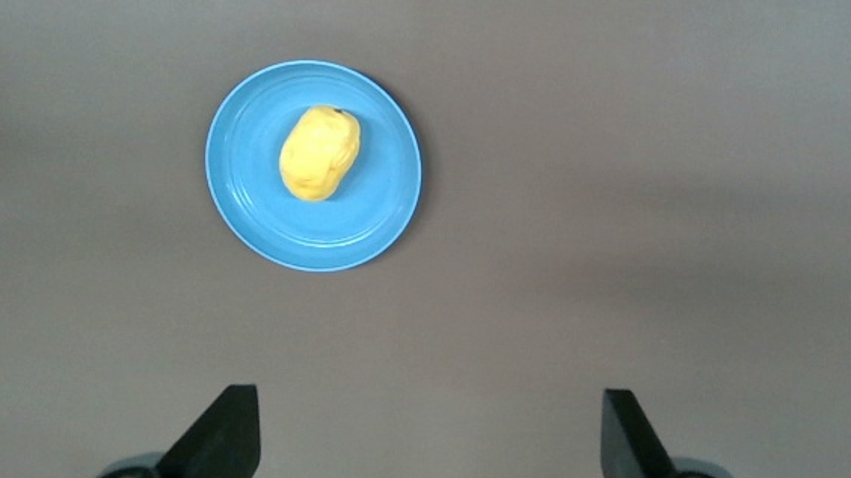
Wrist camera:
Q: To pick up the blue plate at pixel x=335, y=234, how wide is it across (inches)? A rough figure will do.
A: Maybe 8 inches.
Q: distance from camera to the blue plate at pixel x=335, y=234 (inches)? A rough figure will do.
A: Close to 22 inches.
